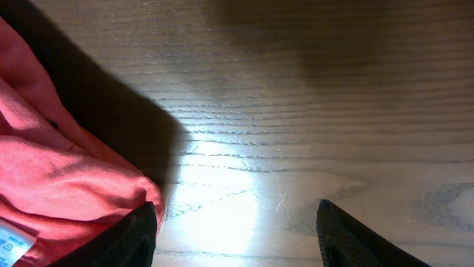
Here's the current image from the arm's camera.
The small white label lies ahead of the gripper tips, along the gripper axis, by 3.0 cm.
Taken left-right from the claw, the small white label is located 13.0 cm left.
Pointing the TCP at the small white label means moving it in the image down.
